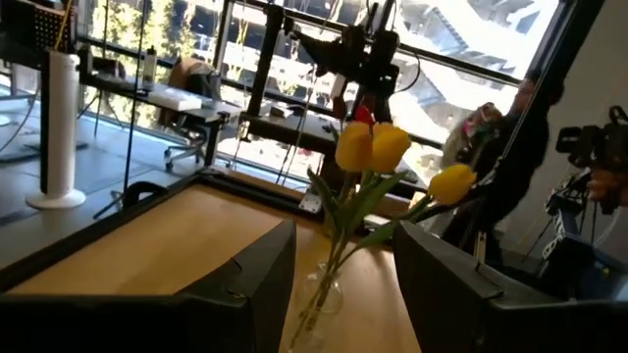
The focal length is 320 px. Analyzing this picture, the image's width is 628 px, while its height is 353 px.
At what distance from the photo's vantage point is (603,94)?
2882mm

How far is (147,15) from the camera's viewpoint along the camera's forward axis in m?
3.37

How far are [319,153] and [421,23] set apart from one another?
2803 millimetres

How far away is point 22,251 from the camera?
1.62 meters

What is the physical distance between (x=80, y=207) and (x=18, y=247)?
535mm

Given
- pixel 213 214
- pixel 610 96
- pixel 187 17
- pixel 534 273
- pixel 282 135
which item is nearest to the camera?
pixel 213 214

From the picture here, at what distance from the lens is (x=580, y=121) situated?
2979 millimetres

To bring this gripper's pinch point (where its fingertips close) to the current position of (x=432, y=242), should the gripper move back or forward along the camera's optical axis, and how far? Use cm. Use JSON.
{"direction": "back", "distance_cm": 2.6}

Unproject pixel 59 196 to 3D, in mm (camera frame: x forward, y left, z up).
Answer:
(2124, 1742, -114)

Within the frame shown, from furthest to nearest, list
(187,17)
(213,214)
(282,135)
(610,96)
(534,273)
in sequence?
(187,17) → (610,96) → (282,135) → (534,273) → (213,214)

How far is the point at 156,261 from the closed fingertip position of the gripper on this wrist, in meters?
0.51

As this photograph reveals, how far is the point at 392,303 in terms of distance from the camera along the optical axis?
1.959ft

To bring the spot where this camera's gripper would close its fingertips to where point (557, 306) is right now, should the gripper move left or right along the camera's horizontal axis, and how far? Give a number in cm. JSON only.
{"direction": "right", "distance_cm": 2.2}

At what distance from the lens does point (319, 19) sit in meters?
3.38

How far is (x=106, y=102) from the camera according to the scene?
3.70 metres

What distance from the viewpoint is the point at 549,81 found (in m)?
0.69

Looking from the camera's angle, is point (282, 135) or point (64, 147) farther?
point (64, 147)

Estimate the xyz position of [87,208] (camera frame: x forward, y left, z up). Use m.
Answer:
(2.162, 1.574, -0.197)

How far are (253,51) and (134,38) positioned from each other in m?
1.31

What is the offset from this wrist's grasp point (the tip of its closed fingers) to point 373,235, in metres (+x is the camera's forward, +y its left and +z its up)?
(0.256, -0.055, -0.046)

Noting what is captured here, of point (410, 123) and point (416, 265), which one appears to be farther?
point (410, 123)

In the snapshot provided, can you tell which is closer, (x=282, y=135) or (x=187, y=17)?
(x=282, y=135)

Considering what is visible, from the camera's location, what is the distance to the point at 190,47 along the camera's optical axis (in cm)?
346.3

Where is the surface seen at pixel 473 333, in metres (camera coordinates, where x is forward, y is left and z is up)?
(0.062, -0.031, -0.030)

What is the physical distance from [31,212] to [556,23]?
4.61m

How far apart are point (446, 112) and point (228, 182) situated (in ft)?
10.62

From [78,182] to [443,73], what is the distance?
11.688 ft
